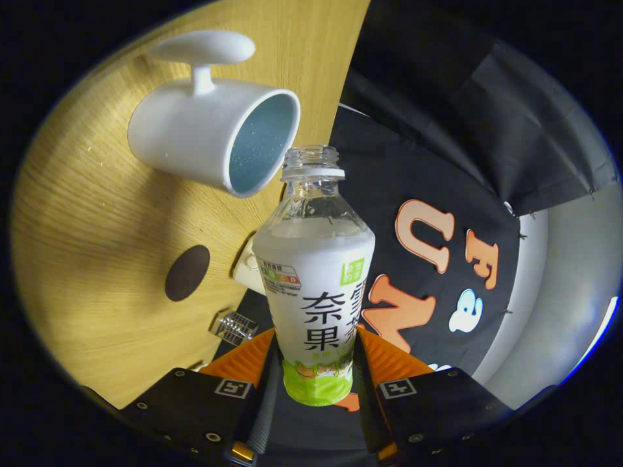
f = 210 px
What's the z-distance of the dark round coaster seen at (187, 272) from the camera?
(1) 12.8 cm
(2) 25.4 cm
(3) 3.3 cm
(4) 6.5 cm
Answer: (2) 25.4 cm
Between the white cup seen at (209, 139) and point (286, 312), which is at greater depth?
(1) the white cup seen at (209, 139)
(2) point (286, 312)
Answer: (2) point (286, 312)
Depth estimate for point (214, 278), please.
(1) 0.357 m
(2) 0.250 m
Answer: (1) 0.357 m
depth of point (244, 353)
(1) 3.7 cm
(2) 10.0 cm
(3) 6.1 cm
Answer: (2) 10.0 cm
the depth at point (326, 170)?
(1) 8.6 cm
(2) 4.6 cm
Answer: (1) 8.6 cm
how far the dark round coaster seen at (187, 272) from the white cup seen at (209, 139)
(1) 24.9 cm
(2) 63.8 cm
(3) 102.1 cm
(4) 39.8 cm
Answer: (1) 24.9 cm
